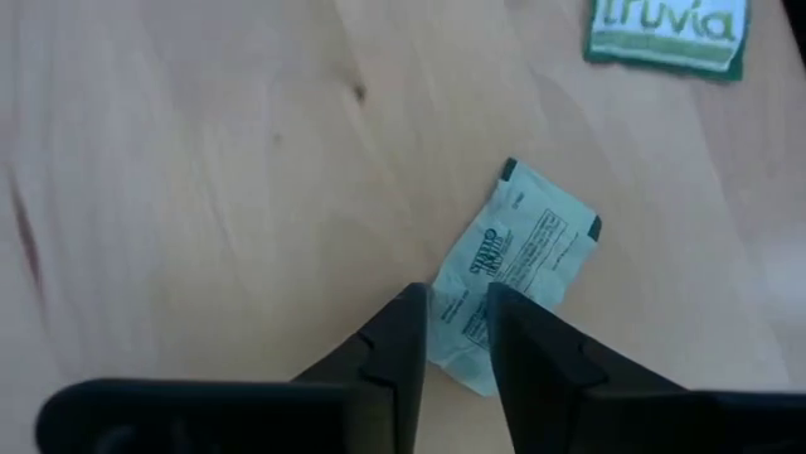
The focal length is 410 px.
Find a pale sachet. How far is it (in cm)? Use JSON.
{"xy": [455, 332], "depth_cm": 11.2}
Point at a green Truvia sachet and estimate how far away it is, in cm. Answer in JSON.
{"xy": [665, 33], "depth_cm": 12.3}
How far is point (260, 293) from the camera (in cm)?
10.5
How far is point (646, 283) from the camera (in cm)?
12.2
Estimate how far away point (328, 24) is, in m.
0.109
